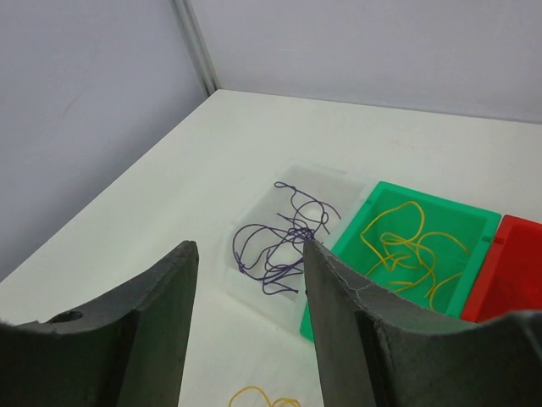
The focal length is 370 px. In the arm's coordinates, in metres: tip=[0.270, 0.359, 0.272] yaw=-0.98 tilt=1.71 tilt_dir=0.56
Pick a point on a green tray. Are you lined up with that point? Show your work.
Green tray: at (469, 222)
Where the gripper would land if lowered vertically: below the image
Gap right in the image ≈ 0.167 m
Gap up in the image ≈ 0.147 m
Image right, in the arm's axes = (cos(yaw), sin(yaw)) = (cos(-0.98), sin(-0.98)) = (0.557, -0.830)
Image up, in the arm's axes = (-sin(yaw), cos(yaw)) = (0.830, 0.557)
Move = gap right · image right + gap up · image up = 0.167 · (0.557, -0.830) + 0.147 · (0.830, 0.557) = (0.215, -0.057) m
New position = tip + move = (0.270, 0.359) + (0.215, -0.057) = (0.485, 0.302) m
Distance to move = √(0.215² + (-0.057)²) = 0.222 m
Lined up (within 0.02 m)? 0.222 ≥ 0.02, so no
